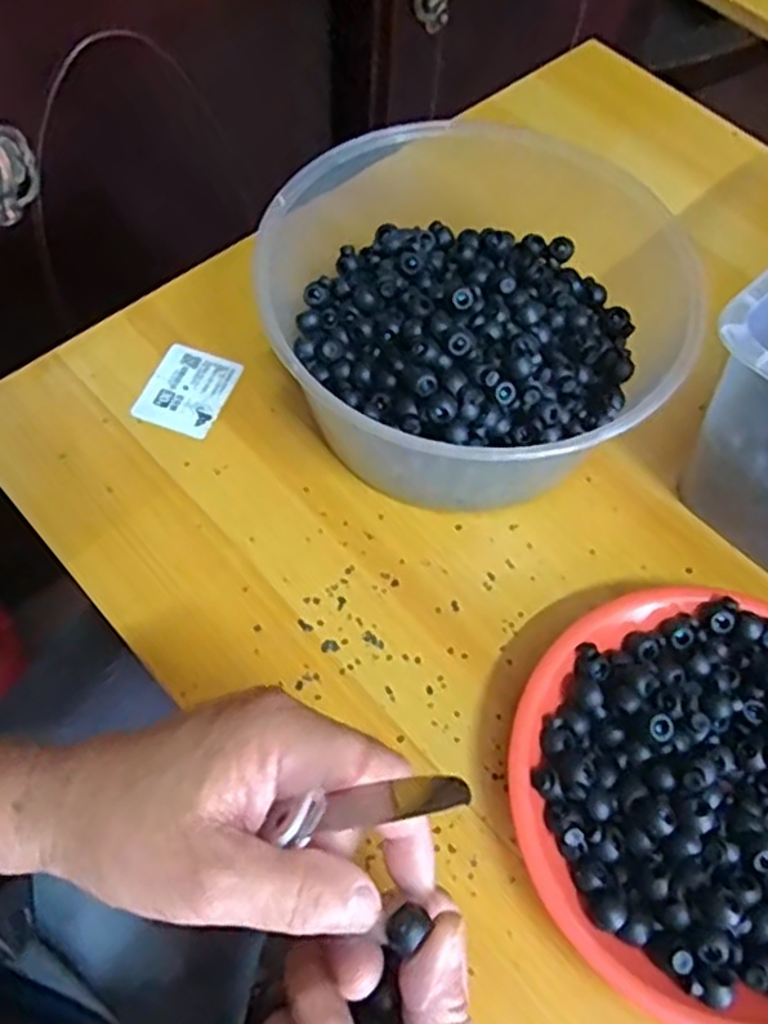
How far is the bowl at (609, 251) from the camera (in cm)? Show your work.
Opposite edges: (259, 313), (708, 313)
Real size: about 26.1 cm
Size in pixels = 708 - 259 = 449 px
Focal length: about 810 px
Distance from the camera = focal length * real size / size in pixels = 810 * 26.1 / 449 = 47.1 cm
